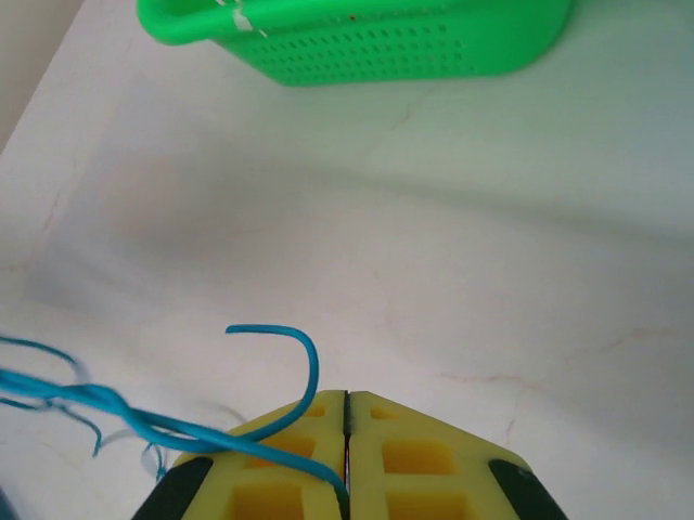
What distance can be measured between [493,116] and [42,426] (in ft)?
1.269

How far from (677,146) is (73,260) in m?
0.436

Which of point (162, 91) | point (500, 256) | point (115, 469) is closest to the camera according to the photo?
point (500, 256)

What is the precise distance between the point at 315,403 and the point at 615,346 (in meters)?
0.143

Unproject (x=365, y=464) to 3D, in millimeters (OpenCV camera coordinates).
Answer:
(3, 30, 62)

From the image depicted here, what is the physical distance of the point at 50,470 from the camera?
306mm

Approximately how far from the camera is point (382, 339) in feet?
0.713

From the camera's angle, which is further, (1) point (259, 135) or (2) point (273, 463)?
(1) point (259, 135)

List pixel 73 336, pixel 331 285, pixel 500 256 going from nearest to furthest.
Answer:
pixel 500 256, pixel 331 285, pixel 73 336

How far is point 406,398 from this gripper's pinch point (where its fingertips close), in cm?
11.7

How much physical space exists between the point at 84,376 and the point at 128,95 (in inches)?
10.81

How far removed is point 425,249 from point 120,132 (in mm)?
341

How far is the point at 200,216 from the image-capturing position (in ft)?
1.033

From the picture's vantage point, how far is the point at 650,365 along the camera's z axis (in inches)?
6.39

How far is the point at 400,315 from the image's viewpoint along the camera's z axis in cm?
21.7

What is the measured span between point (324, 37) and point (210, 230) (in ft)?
0.501

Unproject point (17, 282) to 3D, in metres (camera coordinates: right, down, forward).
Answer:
(-0.321, 0.022, 0.414)

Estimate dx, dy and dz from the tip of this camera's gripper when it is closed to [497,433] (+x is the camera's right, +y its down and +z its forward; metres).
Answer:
(0.063, 0.040, 0.086)

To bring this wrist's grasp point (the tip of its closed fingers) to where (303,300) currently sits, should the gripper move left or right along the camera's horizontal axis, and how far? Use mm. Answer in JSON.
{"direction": "left", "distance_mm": 26}

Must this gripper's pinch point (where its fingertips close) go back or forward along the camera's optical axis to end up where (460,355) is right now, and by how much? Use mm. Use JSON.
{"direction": "forward", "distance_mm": 103}

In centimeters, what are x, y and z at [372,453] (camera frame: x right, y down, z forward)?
(0.4, 3.0, 6.5)

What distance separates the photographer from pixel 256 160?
11.96 inches

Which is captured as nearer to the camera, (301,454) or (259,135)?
(301,454)

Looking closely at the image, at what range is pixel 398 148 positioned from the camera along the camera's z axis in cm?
24.9

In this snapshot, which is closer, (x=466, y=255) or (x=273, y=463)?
(x=273, y=463)

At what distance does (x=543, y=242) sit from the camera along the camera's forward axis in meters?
0.195

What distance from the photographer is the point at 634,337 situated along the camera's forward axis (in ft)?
0.549
